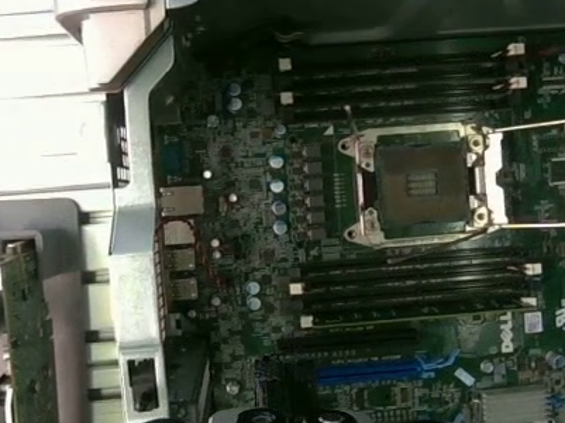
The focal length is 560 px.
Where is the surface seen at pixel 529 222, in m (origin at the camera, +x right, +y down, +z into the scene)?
(0.158, 0.007, 0.362)

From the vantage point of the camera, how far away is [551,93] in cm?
36.2

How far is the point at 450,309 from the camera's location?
0.349 meters

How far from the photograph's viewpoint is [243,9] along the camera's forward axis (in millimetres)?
259

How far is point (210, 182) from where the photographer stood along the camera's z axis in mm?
348

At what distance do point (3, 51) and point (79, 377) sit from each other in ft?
0.731

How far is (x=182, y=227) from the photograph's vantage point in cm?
32.2

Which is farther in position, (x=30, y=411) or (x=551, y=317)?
(x=551, y=317)

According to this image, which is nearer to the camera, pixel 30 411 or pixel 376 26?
pixel 30 411

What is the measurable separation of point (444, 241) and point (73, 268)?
0.241 metres

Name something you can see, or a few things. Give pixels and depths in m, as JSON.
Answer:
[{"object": "CPU socket", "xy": [417, 186], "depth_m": 0.355}, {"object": "gpu", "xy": [28, 347], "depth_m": 0.302}, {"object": "motherboard", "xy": [243, 151], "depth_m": 0.349}]

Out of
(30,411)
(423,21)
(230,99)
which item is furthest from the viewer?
(230,99)

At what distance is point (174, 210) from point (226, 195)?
0.137 ft

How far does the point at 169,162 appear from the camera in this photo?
0.336 meters

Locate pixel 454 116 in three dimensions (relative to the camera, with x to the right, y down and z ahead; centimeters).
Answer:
(10.8, -6.0, 35.7)

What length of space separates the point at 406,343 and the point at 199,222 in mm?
150

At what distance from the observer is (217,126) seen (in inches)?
13.70

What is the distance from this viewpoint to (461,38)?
1.163 feet
